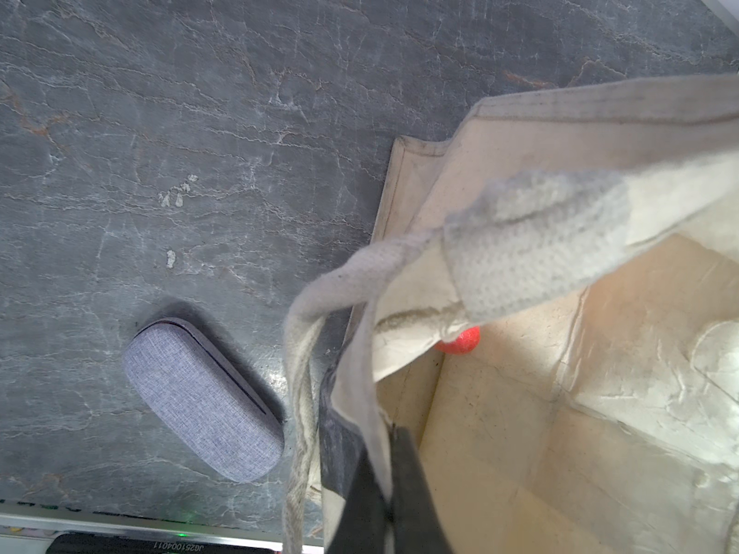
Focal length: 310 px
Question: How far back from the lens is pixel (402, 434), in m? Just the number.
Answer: 0.088

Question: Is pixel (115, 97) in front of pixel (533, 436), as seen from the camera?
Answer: Yes

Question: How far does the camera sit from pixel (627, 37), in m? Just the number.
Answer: 0.340

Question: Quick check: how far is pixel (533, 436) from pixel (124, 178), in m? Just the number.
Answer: 0.418

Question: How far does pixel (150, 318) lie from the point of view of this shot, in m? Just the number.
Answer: 0.282

